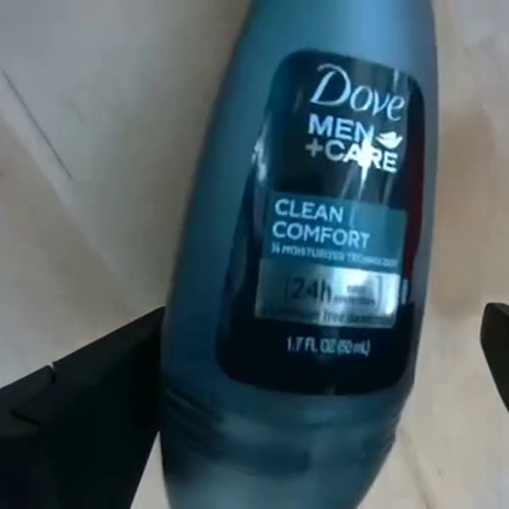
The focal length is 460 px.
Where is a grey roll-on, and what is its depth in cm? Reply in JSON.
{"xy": [299, 294], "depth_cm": 6.9}
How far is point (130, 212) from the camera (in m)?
0.10
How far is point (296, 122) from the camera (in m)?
0.07
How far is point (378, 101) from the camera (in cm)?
7.0
